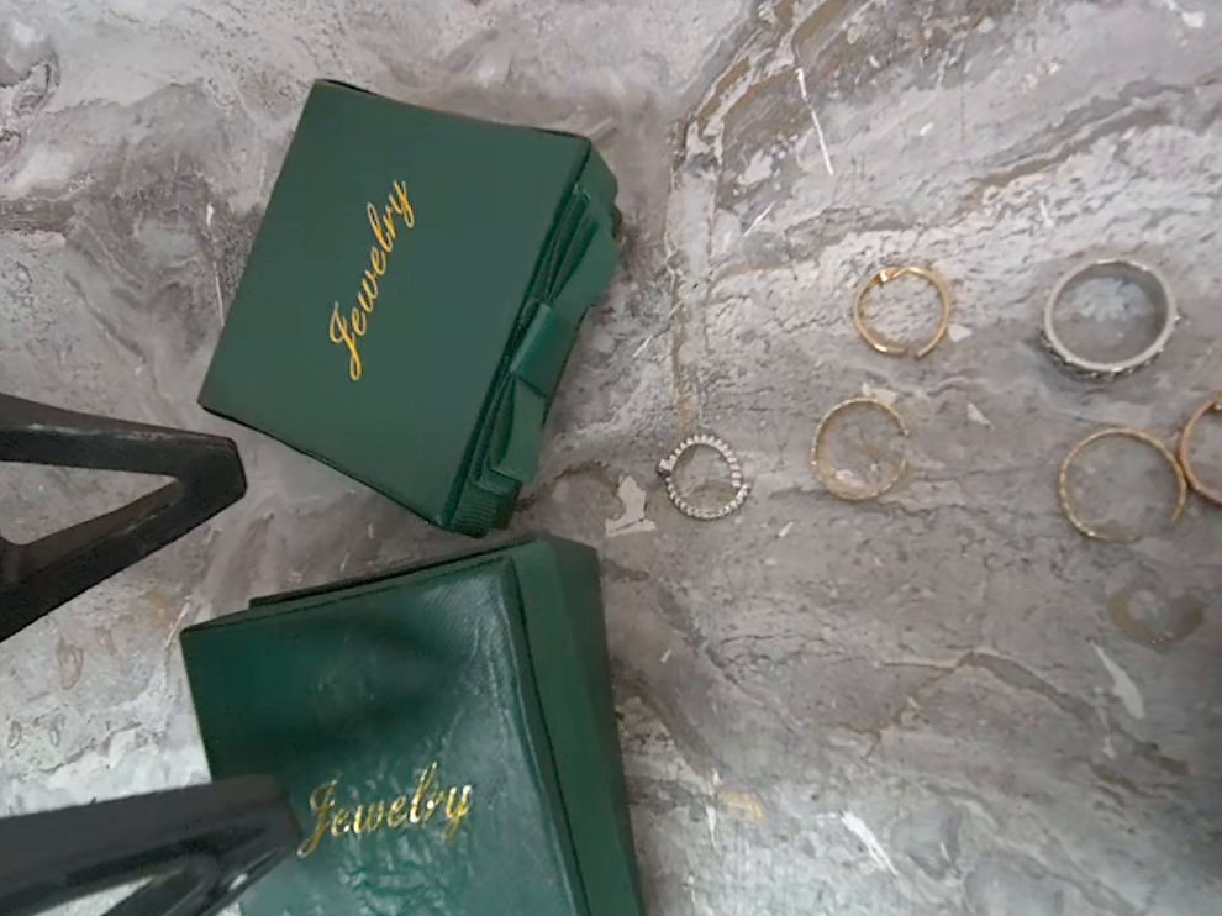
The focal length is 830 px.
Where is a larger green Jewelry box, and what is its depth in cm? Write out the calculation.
Pixel: (436, 257)
Endpoints: (348, 473), (486, 121)
Size in the image = √((486 − 348)² + (473 − 121)²) = 378 px
Real size ≈ 8.2 cm
Distance from the camera = focal length × real size ÷ size in the image = 830 × 8.2 ÷ 378 = 18.0 cm
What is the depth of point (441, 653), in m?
0.16
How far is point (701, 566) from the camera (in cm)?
19.2
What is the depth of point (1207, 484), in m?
0.15
